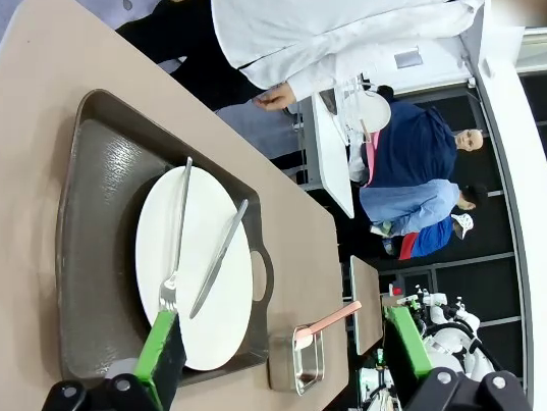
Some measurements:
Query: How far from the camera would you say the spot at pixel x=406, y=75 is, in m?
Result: 4.165
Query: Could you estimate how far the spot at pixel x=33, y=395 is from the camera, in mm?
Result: 219
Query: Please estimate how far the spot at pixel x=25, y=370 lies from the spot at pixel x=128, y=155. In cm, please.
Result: 24.8
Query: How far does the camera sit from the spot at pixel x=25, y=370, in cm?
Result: 22.0
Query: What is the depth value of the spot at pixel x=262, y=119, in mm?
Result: 3088
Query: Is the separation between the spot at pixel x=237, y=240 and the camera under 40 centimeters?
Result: No.
